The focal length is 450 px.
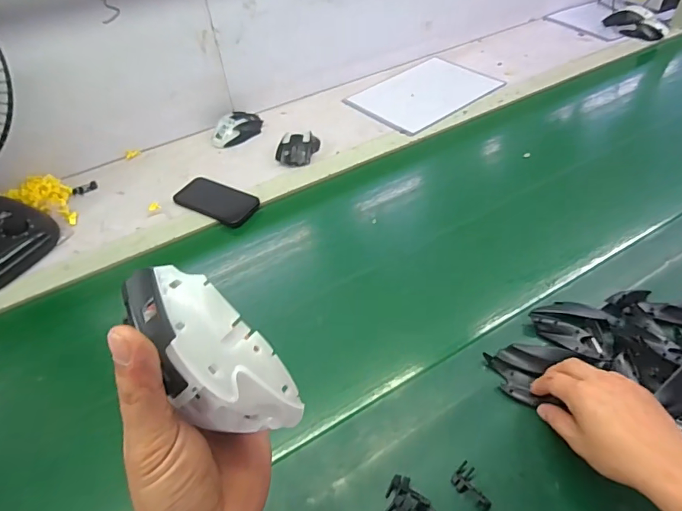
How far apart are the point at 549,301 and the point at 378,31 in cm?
71.5

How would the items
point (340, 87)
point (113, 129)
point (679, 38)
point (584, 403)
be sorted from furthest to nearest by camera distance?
point (679, 38) → point (340, 87) → point (113, 129) → point (584, 403)

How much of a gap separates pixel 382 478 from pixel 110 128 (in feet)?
2.528

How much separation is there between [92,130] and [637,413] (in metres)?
0.921

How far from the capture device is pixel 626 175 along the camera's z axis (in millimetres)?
803

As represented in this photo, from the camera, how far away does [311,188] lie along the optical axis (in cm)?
80.0

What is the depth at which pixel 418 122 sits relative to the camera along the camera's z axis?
90.6 centimetres

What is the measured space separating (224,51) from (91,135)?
293 mm

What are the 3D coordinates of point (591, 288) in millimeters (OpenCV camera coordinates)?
(345, 46, 615)

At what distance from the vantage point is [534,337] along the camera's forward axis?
1.858 feet

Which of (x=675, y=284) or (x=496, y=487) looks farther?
(x=675, y=284)

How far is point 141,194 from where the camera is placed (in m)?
0.797

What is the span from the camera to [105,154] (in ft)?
2.835

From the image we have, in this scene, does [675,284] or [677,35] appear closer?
[675,284]

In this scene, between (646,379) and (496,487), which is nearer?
(496,487)

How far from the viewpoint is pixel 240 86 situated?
0.919 metres

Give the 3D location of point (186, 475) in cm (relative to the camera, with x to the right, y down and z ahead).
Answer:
(-7.7, 11.0, 22.2)

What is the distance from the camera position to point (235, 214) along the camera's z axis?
754 mm

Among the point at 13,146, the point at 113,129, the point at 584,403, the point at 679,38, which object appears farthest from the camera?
the point at 679,38

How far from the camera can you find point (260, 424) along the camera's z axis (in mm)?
251

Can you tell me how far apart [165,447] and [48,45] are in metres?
0.733

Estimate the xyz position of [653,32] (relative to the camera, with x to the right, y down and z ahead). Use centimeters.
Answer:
(75.4, -53.8, 107.5)

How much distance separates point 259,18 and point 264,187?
0.335 metres
